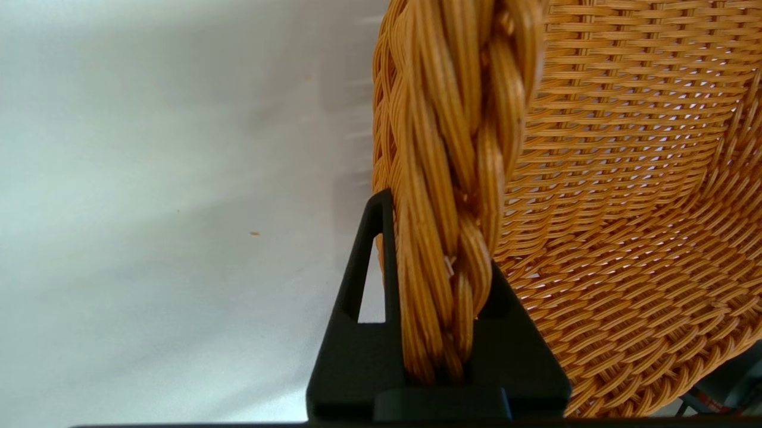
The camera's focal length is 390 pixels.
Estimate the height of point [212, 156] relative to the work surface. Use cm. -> 0.0 cm
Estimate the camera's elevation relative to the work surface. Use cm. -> 13.6 cm
